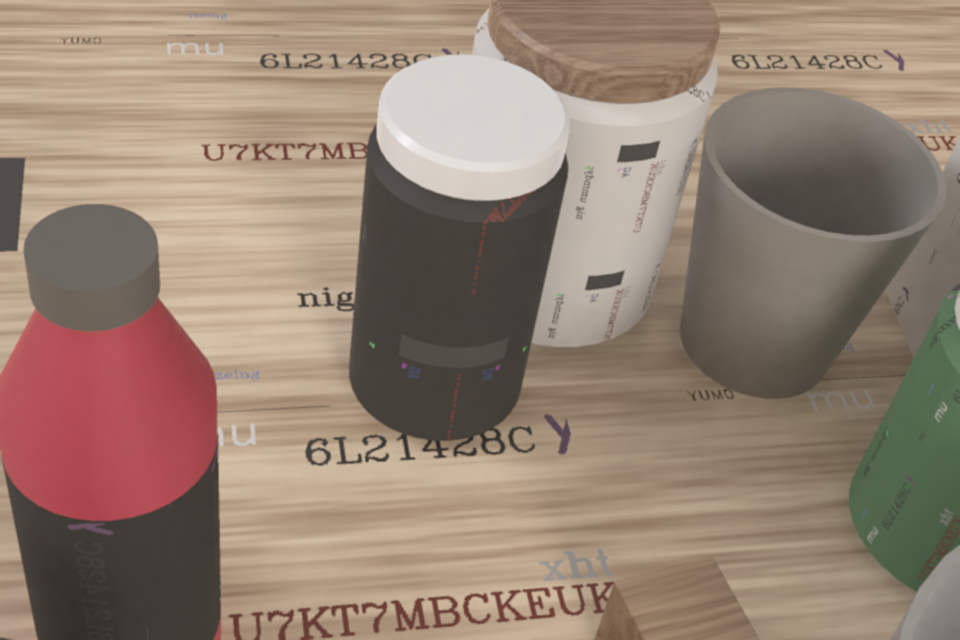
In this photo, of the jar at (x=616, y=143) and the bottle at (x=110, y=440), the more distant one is the jar.
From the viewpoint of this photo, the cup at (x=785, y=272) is 479 mm away.
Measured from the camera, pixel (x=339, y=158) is 612 mm away.
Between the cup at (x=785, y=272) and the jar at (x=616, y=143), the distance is 77 mm.
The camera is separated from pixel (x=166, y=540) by 353 mm.
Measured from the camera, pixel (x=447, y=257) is 429 mm away.
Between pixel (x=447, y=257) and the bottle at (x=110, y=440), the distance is 141 mm.
